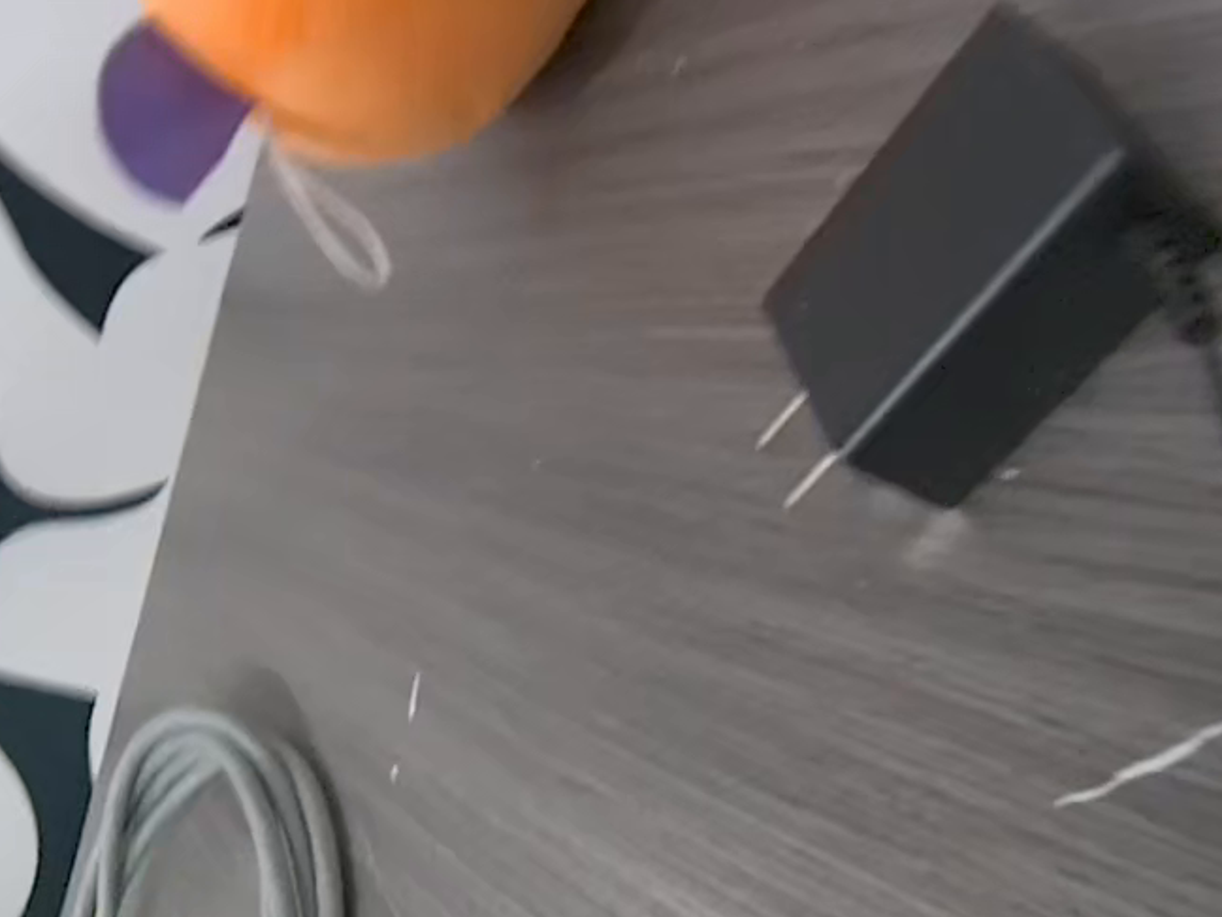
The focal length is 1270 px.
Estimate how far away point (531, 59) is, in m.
0.284
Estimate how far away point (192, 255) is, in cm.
57.0
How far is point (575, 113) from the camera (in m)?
0.301
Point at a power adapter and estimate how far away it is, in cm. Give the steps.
Location: (1008, 240)
Edges: (868, 163), (1070, 392)
Size in the image = √((1070 − 868)² + (392 − 163)²) = 305 px
Physical size ≈ 4.0 cm
Distance = focal length × physical size / size in the image = 1270 × 4.0 / 305 = 16.7 cm
